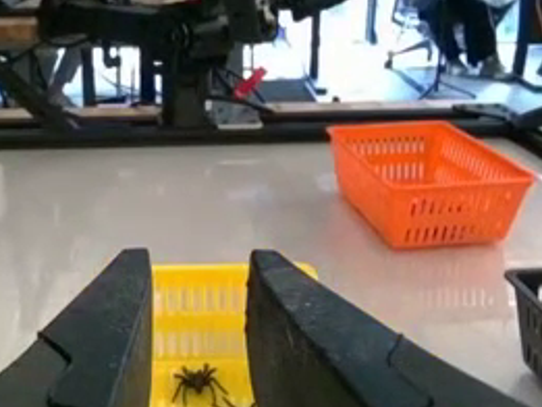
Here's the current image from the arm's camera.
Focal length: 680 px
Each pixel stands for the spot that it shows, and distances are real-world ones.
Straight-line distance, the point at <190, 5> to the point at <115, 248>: 29.2 cm.
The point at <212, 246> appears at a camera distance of 54.4 cm.
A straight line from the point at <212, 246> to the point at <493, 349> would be 21.9 cm long.
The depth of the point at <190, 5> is 69.4 cm.
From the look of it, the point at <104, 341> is 7.3 cm from the camera.
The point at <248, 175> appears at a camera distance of 70.1 cm.
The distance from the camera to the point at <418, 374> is 7.2 cm.
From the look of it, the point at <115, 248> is 53.5 cm from the camera.
